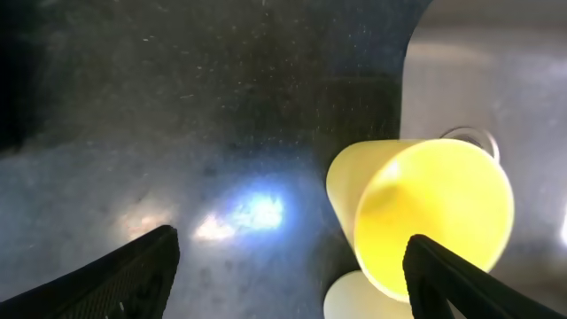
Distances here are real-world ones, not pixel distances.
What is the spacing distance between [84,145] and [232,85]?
10.1 cm

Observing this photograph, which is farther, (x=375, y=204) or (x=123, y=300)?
(x=375, y=204)

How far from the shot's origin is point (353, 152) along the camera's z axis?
7.07 inches

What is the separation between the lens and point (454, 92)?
216 mm

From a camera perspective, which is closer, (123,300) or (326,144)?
(123,300)

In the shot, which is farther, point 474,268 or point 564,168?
point 564,168

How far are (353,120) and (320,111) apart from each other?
0.025 metres

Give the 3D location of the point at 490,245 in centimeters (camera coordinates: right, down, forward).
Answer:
(10.2, 4.1, 13.6)

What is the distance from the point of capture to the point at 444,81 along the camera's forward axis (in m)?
0.213

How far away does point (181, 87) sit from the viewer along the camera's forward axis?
7.26 inches

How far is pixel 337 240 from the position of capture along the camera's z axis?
0.215 metres

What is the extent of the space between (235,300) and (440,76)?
0.224 m

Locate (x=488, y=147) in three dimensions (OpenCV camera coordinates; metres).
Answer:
(0.168, -0.010, 0.226)

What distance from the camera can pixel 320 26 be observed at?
193mm

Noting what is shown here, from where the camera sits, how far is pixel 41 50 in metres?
0.169

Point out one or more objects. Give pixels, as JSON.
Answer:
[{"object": "yellow cup", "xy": [425, 213]}]

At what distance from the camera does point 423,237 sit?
0.277 feet

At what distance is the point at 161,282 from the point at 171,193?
0.104 meters
